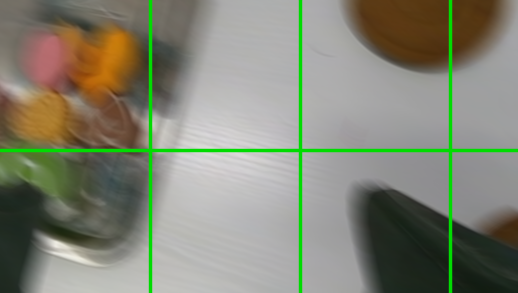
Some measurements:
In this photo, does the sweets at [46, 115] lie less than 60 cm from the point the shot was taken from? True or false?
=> true
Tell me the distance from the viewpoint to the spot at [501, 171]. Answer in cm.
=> 38.6 cm
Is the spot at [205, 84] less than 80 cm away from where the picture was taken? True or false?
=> true
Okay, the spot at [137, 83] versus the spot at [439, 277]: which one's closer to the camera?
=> the spot at [439, 277]
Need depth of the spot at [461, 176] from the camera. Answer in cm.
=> 38.8 cm
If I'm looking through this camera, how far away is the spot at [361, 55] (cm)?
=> 40.8 cm
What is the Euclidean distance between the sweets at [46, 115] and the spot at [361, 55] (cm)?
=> 24.4 cm
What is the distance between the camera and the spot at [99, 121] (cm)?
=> 40.2 cm
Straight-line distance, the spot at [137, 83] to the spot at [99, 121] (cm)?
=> 4.2 cm
